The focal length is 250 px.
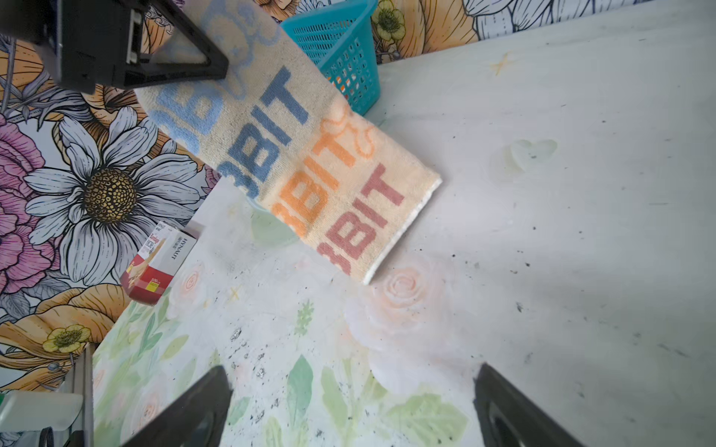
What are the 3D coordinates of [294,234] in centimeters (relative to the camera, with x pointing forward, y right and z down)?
(34.1, -7.7, -0.2)

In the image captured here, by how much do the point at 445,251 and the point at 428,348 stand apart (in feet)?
0.251

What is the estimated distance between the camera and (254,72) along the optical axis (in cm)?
21.8

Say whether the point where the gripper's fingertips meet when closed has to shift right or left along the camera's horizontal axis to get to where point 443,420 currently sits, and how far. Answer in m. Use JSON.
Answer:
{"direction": "right", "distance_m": 0.062}

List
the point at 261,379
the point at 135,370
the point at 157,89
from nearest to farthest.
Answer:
1. the point at 157,89
2. the point at 261,379
3. the point at 135,370

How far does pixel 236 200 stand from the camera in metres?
0.486

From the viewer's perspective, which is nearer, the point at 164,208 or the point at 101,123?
the point at 101,123

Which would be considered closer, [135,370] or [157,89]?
[157,89]

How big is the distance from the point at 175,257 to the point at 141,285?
0.212 ft

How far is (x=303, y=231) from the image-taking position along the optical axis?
0.843 feet

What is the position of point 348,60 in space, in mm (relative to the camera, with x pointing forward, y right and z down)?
(314, -4, -207)

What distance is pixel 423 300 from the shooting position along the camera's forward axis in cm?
20.8

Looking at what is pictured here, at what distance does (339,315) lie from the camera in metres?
0.244

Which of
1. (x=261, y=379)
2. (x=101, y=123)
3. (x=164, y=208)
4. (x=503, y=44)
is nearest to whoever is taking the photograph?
(x=261, y=379)

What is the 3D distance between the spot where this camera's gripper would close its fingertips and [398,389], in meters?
0.115

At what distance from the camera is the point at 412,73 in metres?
0.375

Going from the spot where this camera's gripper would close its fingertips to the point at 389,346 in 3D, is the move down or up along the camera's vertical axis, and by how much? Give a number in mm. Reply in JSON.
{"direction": "down", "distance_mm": 34}

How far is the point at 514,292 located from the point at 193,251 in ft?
1.695

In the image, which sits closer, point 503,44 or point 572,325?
point 572,325

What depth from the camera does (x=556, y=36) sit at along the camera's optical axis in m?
0.267

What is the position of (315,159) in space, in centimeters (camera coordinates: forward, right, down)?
(25.0, -3.6, -7.1)

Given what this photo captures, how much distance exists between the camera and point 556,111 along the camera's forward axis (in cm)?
22.6

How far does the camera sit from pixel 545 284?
0.171 meters

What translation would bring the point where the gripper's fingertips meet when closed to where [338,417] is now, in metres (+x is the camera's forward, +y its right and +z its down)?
(0.106, -0.009, 0.085)

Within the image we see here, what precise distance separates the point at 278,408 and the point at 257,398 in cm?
3.1

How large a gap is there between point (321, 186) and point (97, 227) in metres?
0.540

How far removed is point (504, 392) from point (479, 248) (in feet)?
0.485
